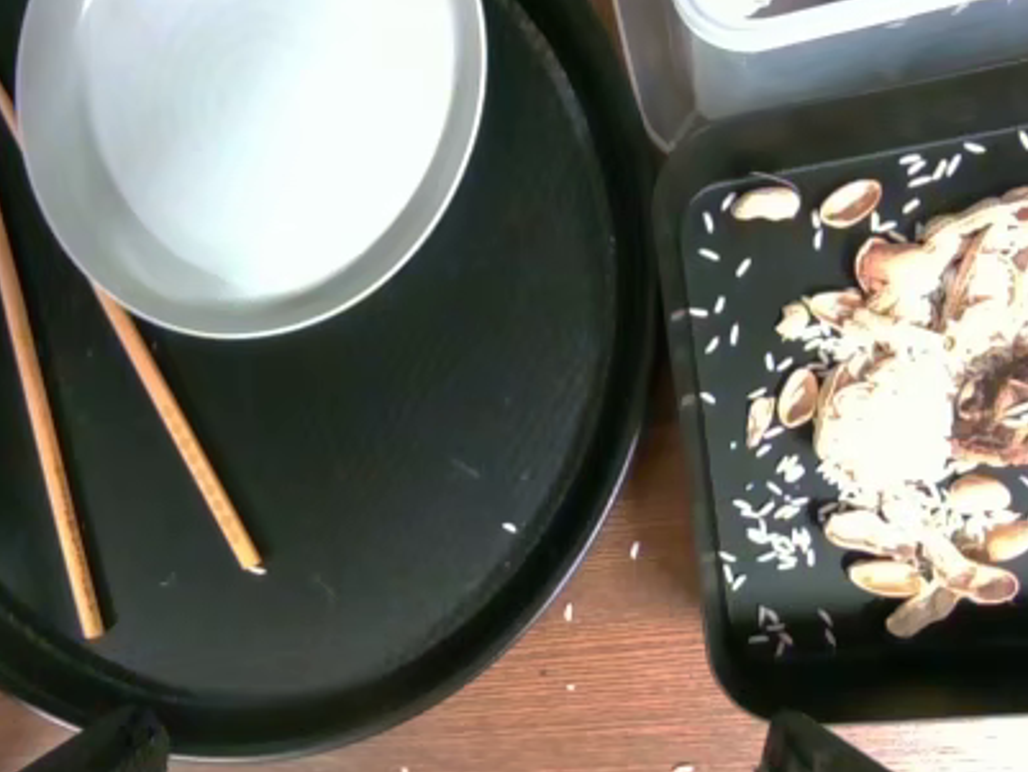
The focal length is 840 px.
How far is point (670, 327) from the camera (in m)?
0.280
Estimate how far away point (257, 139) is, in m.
0.323
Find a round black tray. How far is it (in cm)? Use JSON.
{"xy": [421, 427], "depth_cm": 31.6}
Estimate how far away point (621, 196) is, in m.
0.291
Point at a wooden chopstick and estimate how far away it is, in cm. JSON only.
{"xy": [34, 388], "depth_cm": 34.9}
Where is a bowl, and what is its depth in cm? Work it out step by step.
Location: (249, 116)
Edge pixels: (26, 162), (465, 162)
Span in pixels = 465 - 26 = 439 px
Physical span ~ 17.3 cm
Distance from the camera = focal length * physical span / span in pixels = 840 * 17.3 / 439 = 33.1 cm
